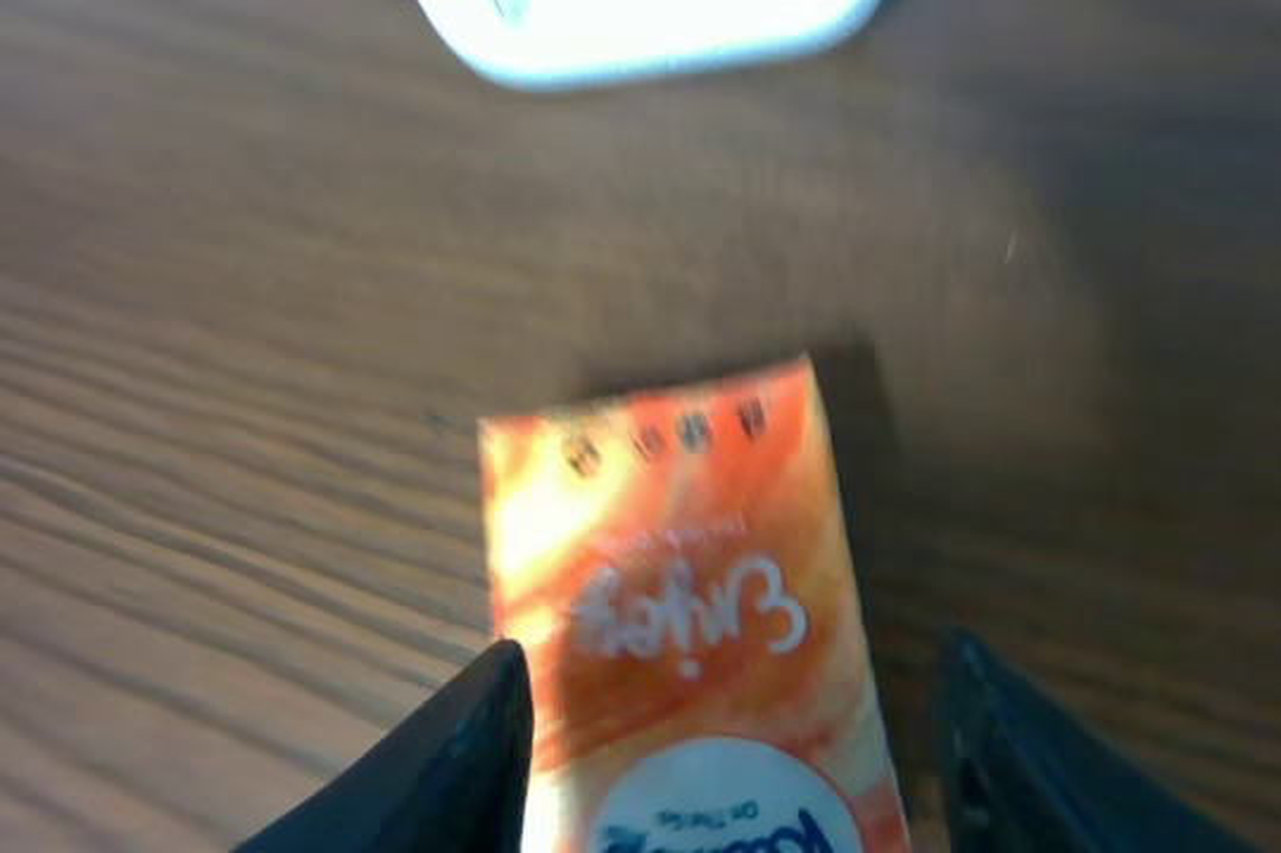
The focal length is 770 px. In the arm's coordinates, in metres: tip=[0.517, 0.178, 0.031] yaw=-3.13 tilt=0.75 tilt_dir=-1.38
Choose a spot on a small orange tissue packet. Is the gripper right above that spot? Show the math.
Small orange tissue packet: pixel (673, 590)
Spot straight below the gripper: (715, 704)
Error right in the picture: about -0.005 m
Error up in the picture: about 0.014 m
Picture right, in the arm's axes = (cos(yaw), sin(yaw)) = (cos(-3.13), sin(-3.13)) = (-1.000, -0.012)
Picture up, in the arm's axes = (-sin(yaw), cos(yaw)) = (0.012, -1.000)
Move = error right * picture right + error up * picture up = -0.005 * (-1.000, -0.012) + 0.014 * (0.012, -1.000) = (0.005, -0.014) m
New position = tip + move = (0.517, 0.178) + (0.005, -0.014) = (0.522, 0.164) m
Length of the move = sqrt(0.005^2 + (-0.014)^2) = 0.015 m
Lined up (within 0.02 m)? 0.015 < 0.02, so yes
